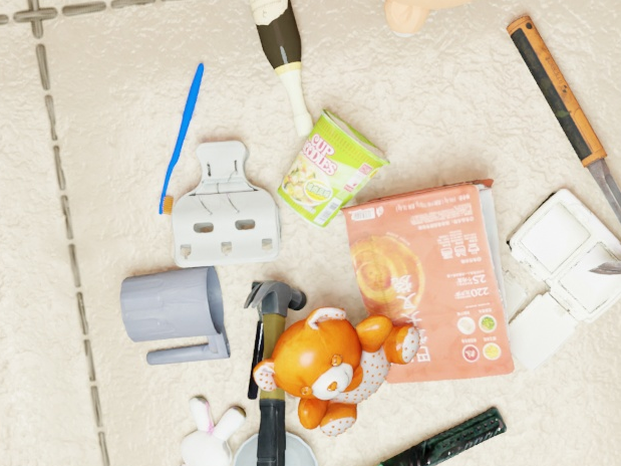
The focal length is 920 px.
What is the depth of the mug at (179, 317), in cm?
109.7
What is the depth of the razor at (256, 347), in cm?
111.8
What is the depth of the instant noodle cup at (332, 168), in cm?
105.0
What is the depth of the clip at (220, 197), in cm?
108.4
